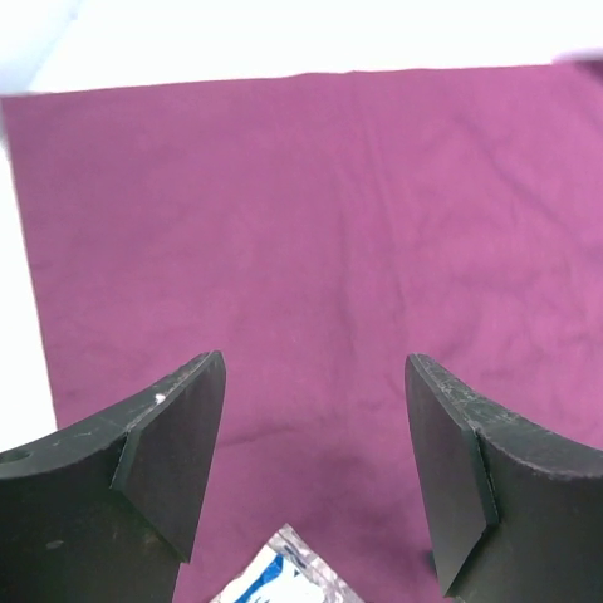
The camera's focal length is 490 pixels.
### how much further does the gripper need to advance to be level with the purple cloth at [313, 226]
About 24.0 centimeters.

